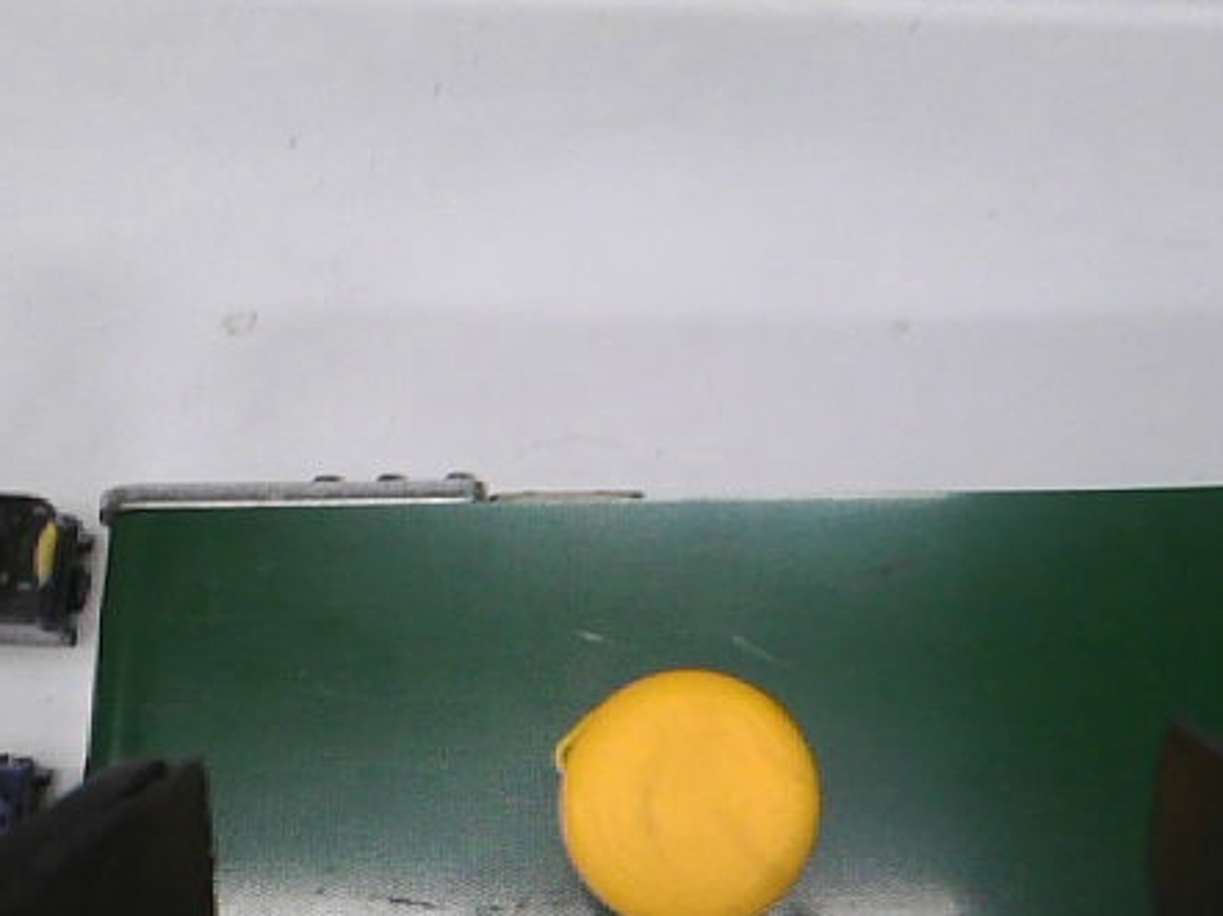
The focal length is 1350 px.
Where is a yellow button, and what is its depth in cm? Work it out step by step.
Position in the image: (687, 773)
Opposite edges: (564, 812), (820, 791)
Span in pixels = √((820 - 564)² + (812 - 791)²) = 257 px
True span ≈ 3.8 cm
Depth = focal length × true span / span in pixels = 1350 × 3.8 / 257 = 20.0 cm
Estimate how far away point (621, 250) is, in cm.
37.3
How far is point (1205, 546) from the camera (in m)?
0.280
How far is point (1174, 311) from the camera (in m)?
0.371
